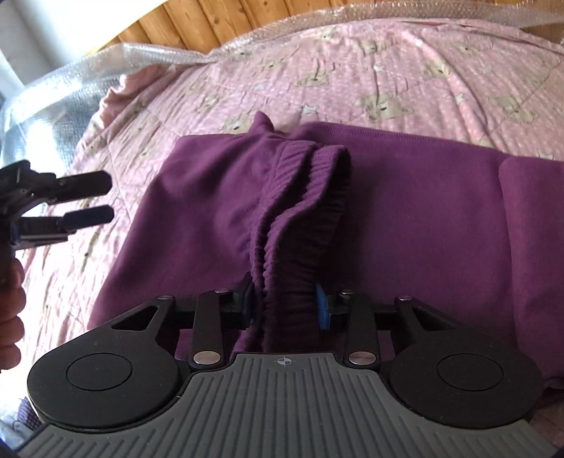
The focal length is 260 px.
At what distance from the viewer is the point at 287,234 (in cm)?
12.3

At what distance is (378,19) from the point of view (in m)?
0.38

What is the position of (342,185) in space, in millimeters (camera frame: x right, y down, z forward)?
(30, -20, 145)

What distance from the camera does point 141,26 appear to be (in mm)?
452

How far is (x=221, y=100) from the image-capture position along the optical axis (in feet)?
1.22

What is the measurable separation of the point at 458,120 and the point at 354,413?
0.27 metres

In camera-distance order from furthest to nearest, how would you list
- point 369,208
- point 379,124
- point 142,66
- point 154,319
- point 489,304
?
point 142,66 > point 379,124 > point 369,208 > point 489,304 > point 154,319

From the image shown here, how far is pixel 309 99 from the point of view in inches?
11.68

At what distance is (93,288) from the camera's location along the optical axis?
236 millimetres

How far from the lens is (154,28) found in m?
0.46

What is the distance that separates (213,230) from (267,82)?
0.28 meters

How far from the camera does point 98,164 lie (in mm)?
446

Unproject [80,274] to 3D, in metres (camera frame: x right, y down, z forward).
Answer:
(-0.272, 0.069, 0.259)

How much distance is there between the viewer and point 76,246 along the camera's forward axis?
0.30 meters

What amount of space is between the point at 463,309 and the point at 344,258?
81 millimetres

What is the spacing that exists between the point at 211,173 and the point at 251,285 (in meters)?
0.12

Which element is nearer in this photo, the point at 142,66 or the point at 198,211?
the point at 198,211

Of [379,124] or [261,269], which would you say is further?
[379,124]

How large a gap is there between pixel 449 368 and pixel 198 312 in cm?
7.5

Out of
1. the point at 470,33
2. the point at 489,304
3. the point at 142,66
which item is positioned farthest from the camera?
the point at 142,66

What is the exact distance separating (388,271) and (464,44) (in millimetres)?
435

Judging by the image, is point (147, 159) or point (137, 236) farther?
point (147, 159)

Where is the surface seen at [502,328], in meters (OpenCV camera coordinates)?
(0.121, 0.060, 0.104)
